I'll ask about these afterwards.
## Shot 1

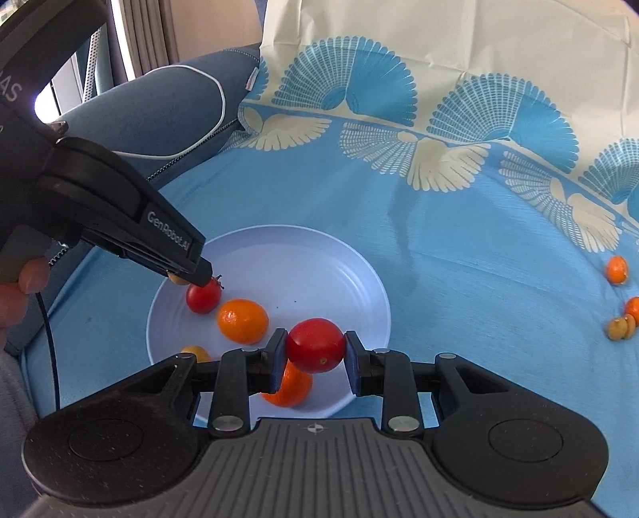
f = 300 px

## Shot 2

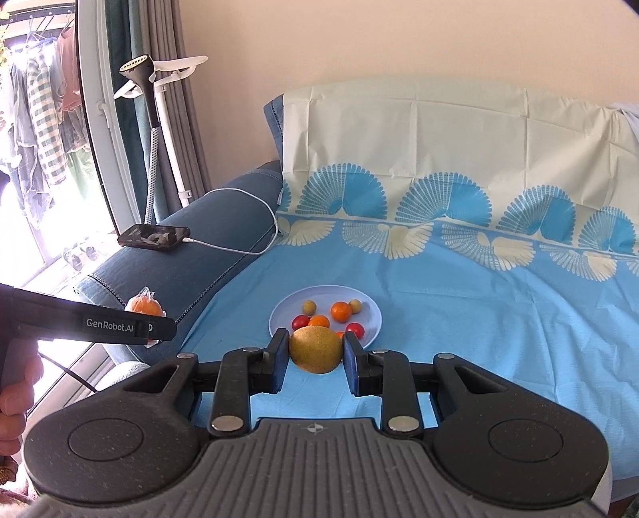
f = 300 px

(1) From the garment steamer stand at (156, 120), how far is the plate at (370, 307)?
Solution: Roughly 0.85 m.
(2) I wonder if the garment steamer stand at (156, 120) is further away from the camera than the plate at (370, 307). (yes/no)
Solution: Yes.
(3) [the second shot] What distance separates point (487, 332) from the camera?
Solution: Roughly 0.45 m.
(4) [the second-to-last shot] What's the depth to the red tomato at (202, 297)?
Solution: Roughly 0.23 m.
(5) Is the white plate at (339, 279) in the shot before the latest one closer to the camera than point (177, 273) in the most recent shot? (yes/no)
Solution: Yes.
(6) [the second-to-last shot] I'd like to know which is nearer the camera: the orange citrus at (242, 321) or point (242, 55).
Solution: The orange citrus at (242, 321).
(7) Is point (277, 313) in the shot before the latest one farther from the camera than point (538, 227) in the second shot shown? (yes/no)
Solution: No.
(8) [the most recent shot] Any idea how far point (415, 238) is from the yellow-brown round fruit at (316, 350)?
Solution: Roughly 0.66 m.
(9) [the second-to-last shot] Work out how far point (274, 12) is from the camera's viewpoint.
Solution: Roughly 0.40 m.
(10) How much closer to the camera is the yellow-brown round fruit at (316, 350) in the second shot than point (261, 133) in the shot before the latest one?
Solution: 0.36 m.
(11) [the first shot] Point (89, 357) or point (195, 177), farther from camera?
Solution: Point (195, 177).
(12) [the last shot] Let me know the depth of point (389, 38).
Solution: Roughly 0.69 m.
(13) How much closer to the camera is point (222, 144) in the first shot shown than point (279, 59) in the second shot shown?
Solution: 0.37 m.
